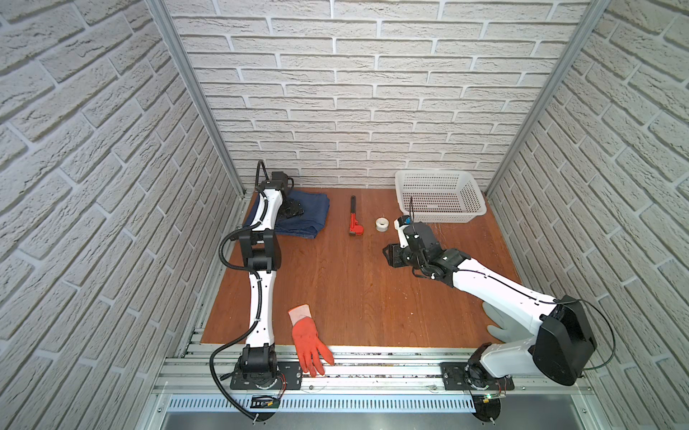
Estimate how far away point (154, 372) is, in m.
0.734
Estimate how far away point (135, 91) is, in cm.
65.2
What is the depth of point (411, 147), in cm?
110.9
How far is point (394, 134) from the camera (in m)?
1.060
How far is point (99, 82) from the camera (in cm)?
55.4
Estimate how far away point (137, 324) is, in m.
0.667
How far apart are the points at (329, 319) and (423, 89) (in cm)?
85.8
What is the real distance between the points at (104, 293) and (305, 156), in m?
0.787
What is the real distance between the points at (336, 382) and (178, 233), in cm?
66.6
